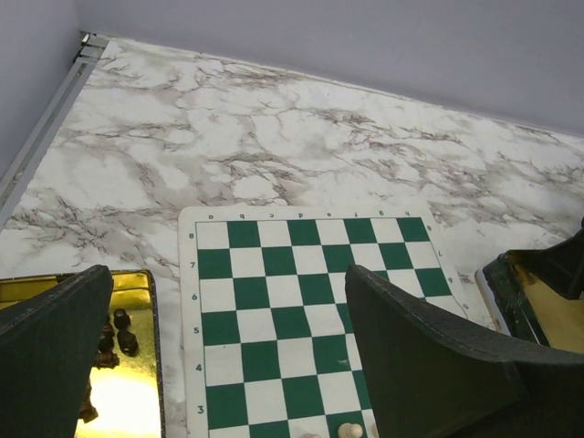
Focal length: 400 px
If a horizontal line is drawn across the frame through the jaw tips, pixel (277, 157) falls above it.
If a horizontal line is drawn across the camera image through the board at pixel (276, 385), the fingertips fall above it.
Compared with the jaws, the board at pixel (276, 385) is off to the right.
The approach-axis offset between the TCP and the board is 4.3cm.
